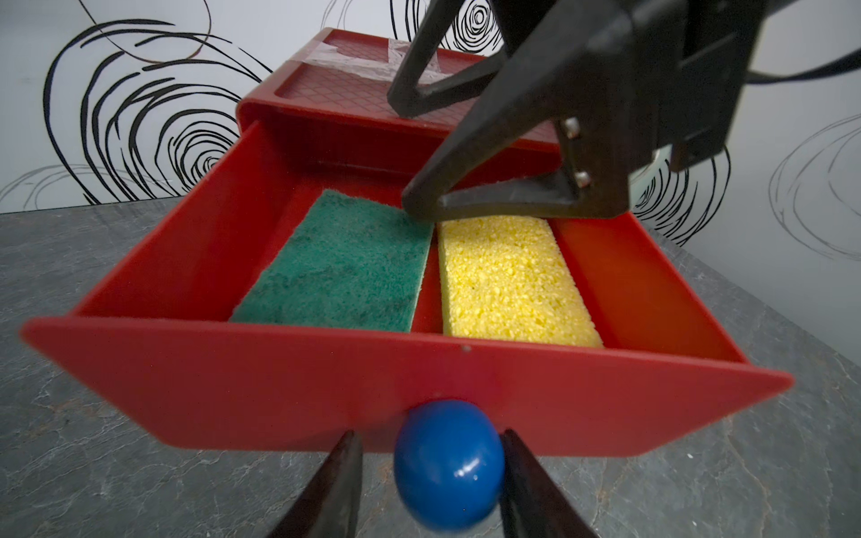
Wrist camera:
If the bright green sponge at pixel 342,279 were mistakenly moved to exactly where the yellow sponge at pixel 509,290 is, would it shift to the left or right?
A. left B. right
B
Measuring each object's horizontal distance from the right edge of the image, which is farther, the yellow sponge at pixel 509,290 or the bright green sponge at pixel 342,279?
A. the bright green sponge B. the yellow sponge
A
